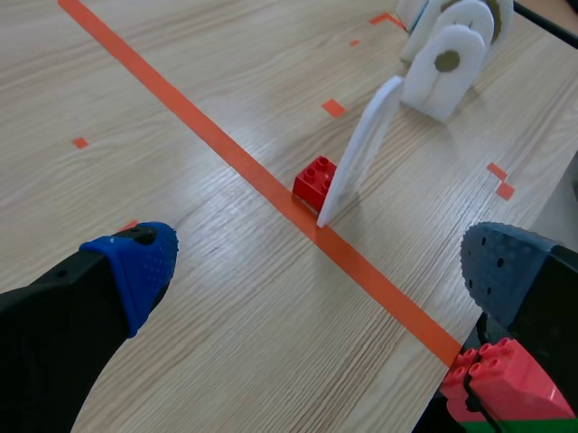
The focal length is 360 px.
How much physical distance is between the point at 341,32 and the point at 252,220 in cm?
28.3

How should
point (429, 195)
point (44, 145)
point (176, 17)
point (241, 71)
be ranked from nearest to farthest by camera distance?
point (44, 145), point (429, 195), point (241, 71), point (176, 17)

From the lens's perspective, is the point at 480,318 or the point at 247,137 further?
the point at 247,137

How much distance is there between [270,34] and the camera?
380mm

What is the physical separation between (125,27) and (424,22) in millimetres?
301

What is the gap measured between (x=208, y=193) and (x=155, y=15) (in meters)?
0.22

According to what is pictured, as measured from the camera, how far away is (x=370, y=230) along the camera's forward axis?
0.28 metres

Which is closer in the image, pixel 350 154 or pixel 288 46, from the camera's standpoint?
pixel 350 154

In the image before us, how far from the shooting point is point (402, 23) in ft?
1.48

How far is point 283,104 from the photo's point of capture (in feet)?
1.08

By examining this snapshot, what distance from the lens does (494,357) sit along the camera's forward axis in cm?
21.2

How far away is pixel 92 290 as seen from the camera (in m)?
0.08

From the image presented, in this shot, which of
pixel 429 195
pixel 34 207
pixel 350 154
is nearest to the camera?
pixel 350 154

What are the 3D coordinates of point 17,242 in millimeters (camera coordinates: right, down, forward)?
(-170, 11, 217)

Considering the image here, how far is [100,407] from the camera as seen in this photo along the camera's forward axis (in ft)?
0.60

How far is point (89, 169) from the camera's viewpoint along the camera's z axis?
25.3 cm

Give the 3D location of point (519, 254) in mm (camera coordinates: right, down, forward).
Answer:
(56, 8, 86)

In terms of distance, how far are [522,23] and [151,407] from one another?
0.67m

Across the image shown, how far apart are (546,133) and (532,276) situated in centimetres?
40.5

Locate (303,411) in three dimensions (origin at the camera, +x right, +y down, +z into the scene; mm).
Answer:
(6, 108, 203)

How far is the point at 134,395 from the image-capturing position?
7.47 inches

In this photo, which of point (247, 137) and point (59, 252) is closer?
point (59, 252)
